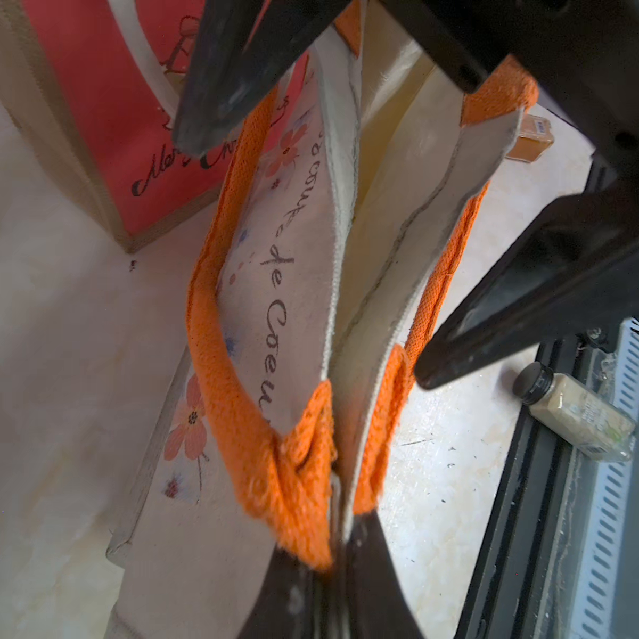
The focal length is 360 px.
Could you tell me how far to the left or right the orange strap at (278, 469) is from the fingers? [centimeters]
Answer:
Left 1.0 centimetres
